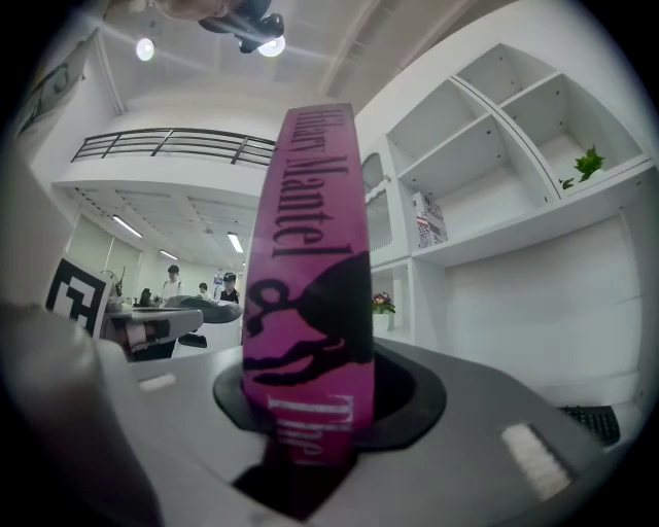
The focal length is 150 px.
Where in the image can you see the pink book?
[309, 247]

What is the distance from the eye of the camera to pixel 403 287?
73.6cm

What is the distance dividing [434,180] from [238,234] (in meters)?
3.477

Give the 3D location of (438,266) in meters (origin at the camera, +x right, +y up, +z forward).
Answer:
(0.394, -0.021, 0.506)

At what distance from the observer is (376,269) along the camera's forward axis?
56.2cm

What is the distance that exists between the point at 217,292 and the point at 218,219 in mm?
2281

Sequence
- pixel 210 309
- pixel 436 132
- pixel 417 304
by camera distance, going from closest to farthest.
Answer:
1. pixel 417 304
2. pixel 436 132
3. pixel 210 309

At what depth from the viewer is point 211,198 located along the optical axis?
1.827 metres

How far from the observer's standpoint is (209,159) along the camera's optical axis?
173.6cm

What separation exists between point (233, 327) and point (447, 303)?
1.129m

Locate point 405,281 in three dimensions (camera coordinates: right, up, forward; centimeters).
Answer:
(37.2, -10.6, 73.1)

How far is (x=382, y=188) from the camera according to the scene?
579mm

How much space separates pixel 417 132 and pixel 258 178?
1.909 metres

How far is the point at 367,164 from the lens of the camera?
71.7 cm

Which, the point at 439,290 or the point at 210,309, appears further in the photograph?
the point at 210,309

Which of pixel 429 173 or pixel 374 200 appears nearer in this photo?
pixel 429 173

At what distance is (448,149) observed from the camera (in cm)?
36.2

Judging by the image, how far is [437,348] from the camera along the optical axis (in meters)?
0.413
